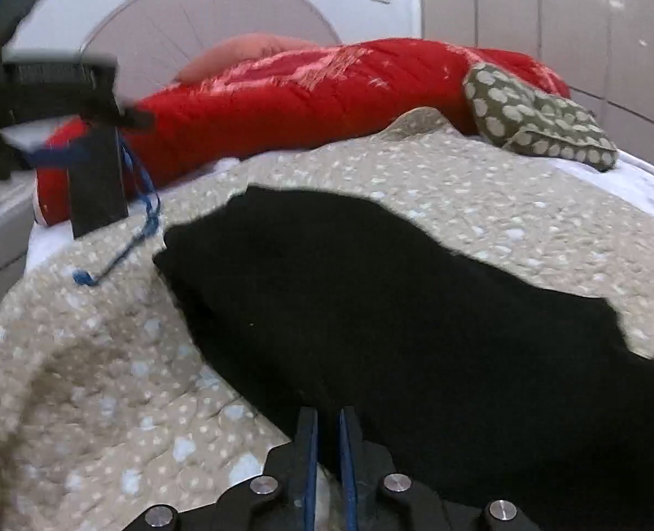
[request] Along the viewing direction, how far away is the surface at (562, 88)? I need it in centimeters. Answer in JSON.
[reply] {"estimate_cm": 93.9}
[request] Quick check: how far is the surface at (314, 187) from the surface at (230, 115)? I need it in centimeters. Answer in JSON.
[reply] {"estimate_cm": 19.4}
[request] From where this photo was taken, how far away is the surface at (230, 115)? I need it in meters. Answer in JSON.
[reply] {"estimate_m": 0.445}
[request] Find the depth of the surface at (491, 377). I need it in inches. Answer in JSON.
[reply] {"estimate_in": 5.0}
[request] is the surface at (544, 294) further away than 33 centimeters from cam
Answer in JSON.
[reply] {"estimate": false}
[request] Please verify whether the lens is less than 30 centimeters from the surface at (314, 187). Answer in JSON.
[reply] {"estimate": false}
